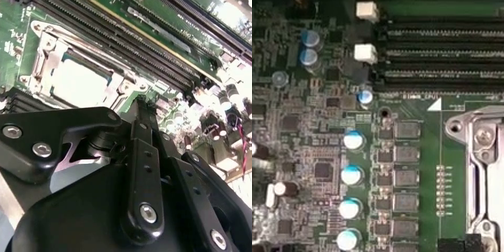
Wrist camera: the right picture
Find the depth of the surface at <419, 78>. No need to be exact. 8 inches
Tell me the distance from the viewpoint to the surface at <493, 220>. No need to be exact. 7 inches
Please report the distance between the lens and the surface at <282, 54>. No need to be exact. 9 inches
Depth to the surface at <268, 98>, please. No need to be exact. 9 inches
